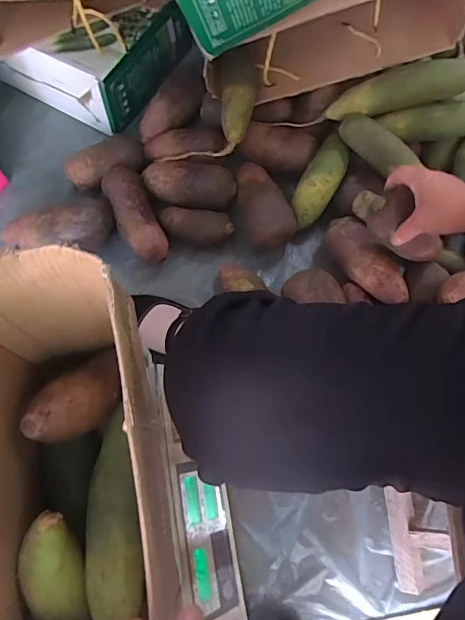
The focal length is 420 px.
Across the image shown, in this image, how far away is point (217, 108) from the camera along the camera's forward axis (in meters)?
0.750

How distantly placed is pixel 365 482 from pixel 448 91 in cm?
63.8

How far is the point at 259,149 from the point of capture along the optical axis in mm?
748

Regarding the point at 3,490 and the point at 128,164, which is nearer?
the point at 3,490

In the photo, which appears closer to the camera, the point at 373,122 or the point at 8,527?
the point at 8,527

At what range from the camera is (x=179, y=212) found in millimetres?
684

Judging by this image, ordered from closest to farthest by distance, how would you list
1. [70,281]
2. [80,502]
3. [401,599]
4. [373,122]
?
[70,281] < [80,502] < [401,599] < [373,122]

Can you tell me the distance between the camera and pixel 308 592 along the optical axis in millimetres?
565

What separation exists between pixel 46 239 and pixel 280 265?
374mm

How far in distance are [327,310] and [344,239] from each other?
42.5cm

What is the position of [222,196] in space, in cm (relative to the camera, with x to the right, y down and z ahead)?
(-1.7, -19.0, 71.0)

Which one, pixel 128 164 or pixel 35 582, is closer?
pixel 35 582

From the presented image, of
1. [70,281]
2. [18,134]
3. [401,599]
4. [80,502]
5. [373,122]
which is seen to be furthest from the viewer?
[18,134]

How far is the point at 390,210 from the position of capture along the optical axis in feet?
1.820

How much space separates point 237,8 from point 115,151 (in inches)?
11.52

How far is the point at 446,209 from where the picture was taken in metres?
0.486

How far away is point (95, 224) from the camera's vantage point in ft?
2.172

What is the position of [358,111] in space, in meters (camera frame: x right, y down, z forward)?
(0.203, -0.321, 0.683)

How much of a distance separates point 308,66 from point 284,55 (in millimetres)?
49

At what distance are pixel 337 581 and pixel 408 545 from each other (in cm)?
10.7

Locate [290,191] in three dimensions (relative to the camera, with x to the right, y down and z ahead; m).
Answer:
(0.108, -0.220, 0.786)

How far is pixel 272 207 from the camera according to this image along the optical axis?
2.254 feet

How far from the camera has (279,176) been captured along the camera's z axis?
76.9 cm
